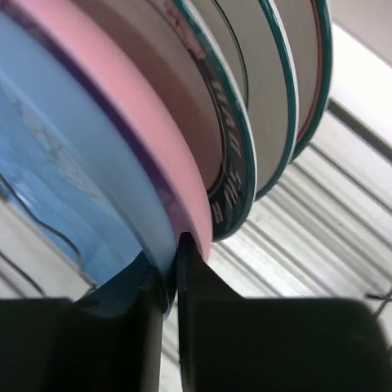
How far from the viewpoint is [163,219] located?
110mm

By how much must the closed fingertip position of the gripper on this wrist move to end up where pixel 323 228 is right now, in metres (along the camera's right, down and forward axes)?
(0.129, 0.012, 0.154)

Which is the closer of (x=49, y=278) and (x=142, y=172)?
(x=142, y=172)

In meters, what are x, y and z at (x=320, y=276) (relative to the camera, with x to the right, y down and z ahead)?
(0.112, 0.072, 0.296)

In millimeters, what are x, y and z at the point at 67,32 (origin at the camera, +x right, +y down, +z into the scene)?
(-35, -44, 85)

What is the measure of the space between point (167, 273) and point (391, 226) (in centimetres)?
27.9

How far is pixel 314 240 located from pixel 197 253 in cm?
21.7

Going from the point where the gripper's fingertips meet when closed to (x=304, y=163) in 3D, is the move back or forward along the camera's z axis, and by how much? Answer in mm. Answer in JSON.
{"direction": "forward", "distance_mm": 163}

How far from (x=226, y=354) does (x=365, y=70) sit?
0.374 metres

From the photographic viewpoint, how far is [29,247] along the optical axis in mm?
283

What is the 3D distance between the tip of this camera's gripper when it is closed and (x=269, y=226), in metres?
0.170

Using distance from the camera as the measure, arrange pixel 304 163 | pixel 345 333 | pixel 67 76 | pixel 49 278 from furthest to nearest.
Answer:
pixel 304 163, pixel 49 278, pixel 67 76, pixel 345 333

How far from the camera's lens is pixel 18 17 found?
0.080 m

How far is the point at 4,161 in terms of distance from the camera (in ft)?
0.617

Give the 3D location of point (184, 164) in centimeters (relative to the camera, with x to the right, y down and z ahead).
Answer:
(-0.4, -1.1, 11.6)

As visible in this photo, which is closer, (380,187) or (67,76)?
(67,76)

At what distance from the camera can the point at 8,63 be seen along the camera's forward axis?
7.7 cm

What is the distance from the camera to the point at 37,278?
0.279m

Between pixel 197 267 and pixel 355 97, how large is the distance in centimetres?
30.2

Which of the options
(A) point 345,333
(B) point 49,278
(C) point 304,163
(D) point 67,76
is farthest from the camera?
(C) point 304,163

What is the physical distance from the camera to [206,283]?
0.087m

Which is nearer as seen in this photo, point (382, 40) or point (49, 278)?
point (49, 278)

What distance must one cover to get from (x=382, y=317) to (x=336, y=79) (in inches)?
9.07

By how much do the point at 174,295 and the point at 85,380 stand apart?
0.136 ft

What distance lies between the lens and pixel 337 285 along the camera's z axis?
0.970 feet

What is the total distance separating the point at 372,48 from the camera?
33.4 cm

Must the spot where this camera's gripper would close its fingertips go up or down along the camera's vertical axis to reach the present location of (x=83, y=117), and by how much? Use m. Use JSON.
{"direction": "up", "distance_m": 0.040}
